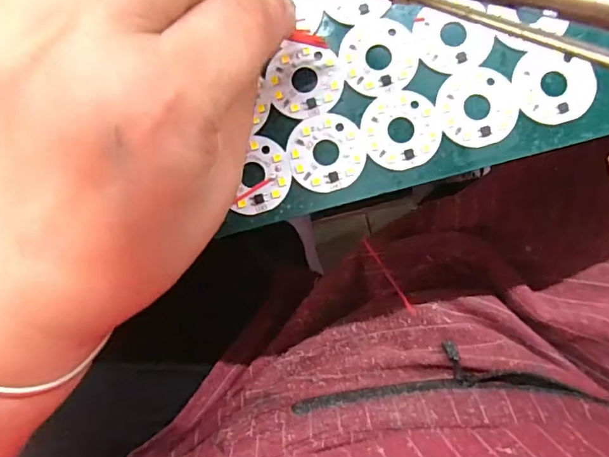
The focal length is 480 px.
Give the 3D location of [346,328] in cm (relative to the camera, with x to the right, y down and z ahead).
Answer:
(2.5, 5.8, 28.1)

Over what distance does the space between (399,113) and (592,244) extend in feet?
0.551

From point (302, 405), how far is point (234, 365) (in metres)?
0.080

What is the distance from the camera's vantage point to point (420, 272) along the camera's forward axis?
0.316 meters

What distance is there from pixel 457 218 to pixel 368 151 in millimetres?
176

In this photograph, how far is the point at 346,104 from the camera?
0.628ft

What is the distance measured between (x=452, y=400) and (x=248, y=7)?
18.2 cm

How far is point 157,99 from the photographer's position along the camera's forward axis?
11.7cm

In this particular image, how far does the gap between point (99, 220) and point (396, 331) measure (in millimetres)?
194

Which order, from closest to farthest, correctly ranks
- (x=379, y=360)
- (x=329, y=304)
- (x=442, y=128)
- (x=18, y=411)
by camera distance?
(x=18, y=411), (x=442, y=128), (x=379, y=360), (x=329, y=304)

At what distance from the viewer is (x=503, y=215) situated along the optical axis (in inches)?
12.64

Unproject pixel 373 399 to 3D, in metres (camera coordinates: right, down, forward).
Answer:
(0.033, 0.080, 0.226)

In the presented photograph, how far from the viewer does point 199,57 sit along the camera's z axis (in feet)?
0.407

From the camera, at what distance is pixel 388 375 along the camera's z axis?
0.259 metres

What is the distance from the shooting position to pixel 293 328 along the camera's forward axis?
1.018 ft

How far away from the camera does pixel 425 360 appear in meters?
0.253

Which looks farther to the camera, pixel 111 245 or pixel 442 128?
pixel 442 128

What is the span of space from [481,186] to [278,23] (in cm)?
23.0

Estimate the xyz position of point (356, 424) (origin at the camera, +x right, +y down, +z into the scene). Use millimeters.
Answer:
(23, 85, 209)

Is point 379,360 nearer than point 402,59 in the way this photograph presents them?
No

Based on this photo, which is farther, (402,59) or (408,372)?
(408,372)

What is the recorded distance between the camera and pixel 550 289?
0.285 meters

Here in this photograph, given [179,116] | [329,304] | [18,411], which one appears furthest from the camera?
[329,304]
